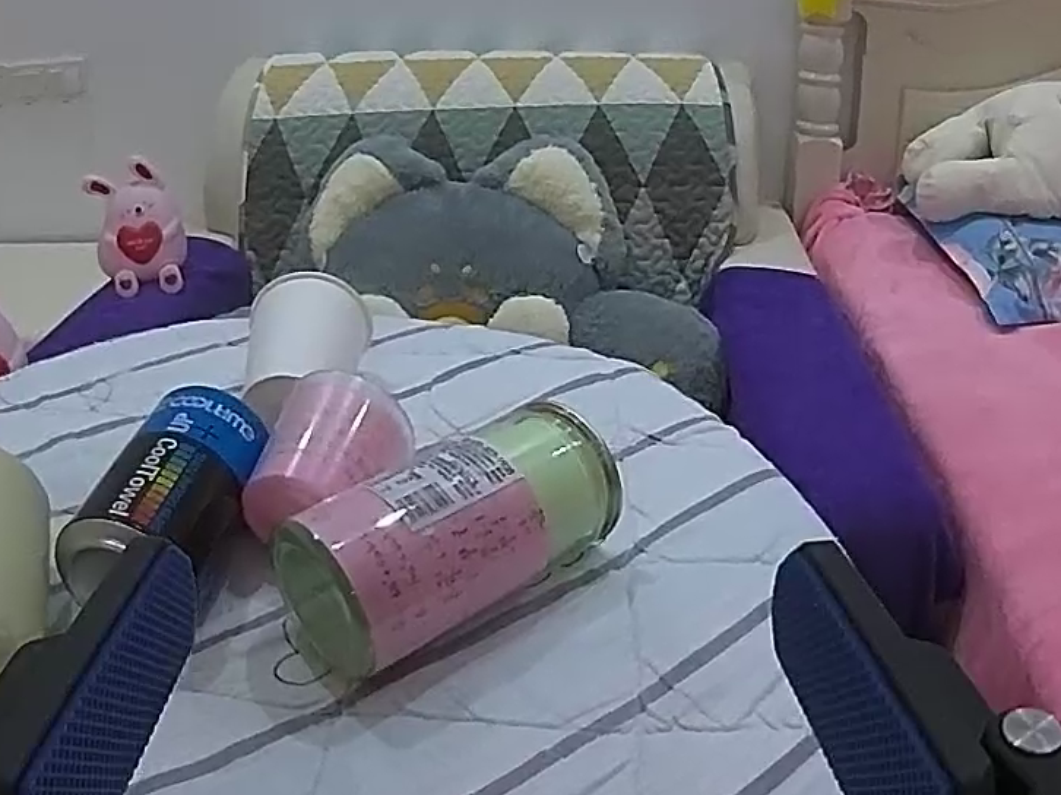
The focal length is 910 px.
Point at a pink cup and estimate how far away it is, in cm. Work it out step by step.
Pixel: (336, 436)
Opposite edges: (255, 472), (395, 399)
Apparent span = √((395 − 255)² + (472 − 399)²) = 158 px
Actual span ≈ 7.0 cm
Distance = focal length × actual span ÷ apparent span = 910 × 7.0 ÷ 158 = 40.3 cm
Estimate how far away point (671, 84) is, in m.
1.166
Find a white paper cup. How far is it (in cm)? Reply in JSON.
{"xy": [313, 323], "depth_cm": 48.3}
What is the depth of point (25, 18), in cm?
134.2
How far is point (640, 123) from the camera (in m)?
1.140
